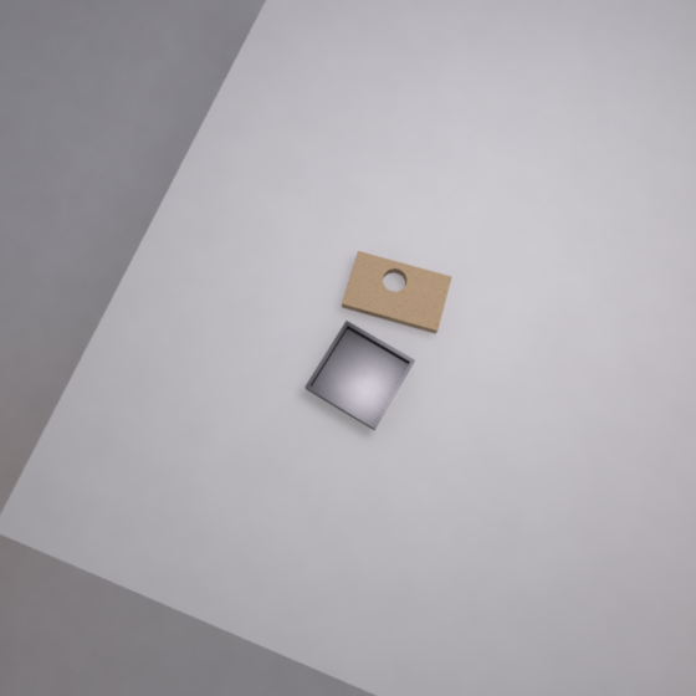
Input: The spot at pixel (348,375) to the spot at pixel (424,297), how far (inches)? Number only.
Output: 6
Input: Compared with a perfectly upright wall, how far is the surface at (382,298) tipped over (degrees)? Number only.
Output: 90
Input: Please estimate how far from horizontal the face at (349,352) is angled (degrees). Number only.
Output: 0
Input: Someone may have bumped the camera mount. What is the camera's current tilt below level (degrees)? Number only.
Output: 77
